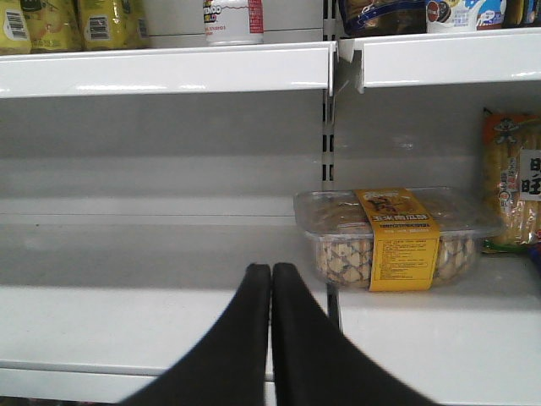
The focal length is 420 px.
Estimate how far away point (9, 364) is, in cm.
44.0
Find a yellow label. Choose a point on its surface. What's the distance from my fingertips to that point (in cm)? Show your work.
Where the fingertips would meet: pixel (270, 293), depth ~ 12.0 cm
Yellow label: pixel (407, 232), depth ~ 47.4 cm
Forward = object depth - fingertip depth = 47.4 - 12.0 = 35.4 cm
Right of the fingertips ~ 15.4 cm
Down from the fingertips ~ 1.9 cm
Total distance = sqrt(forward**2 + right**2 + down**2) = sqrt(35.4**2 + 15.4**2 + 1.9**2) = 38.7 cm
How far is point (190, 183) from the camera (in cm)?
72.5
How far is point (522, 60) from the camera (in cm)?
25.6
